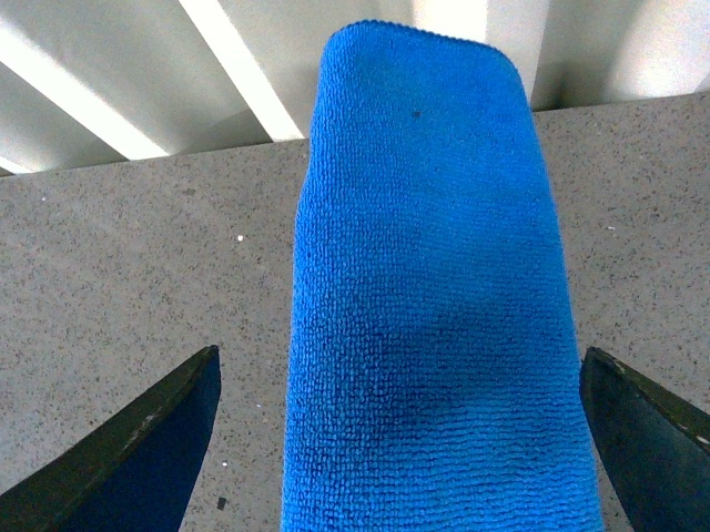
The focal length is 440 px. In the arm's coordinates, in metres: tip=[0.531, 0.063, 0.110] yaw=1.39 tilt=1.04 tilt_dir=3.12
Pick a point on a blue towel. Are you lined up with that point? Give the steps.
Blue towel: at (435, 416)
Going straight down, the gripper lands at: (413, 400)
Offset right in the image ~ 0.006 m
Offset up in the image ~ -0.004 m
Image right, in the arm's axes = (cos(yaw), sin(yaw)) = (cos(1.39), sin(1.39)) = (0.180, 0.984)
Image up, in the arm's axes = (-sin(yaw), cos(yaw)) = (-0.984, 0.180)
Move = offset right * image right + offset up * image up = 0.006 * (0.180, 0.984) + (-0.004) * (-0.984, 0.180) = (0.005, 0.005) m
Goal = tip + move = (0.531, 0.063) + (0.005, 0.005) = (0.536, 0.068) m
Distance to move = sqrt(0.005**2 + 0.005**2) = 0.007 m
Lined up (within 0.02 m)? 0.007 < 0.02, so yes
